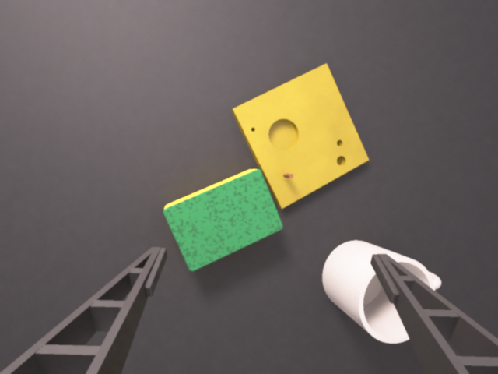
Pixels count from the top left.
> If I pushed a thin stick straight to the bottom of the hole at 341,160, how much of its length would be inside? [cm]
1 centimeter
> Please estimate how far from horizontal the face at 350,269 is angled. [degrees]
90 degrees
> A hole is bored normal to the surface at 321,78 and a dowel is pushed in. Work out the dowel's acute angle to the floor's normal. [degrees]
0 degrees
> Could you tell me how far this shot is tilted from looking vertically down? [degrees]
13 degrees
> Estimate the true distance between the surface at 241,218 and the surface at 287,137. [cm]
11 centimeters
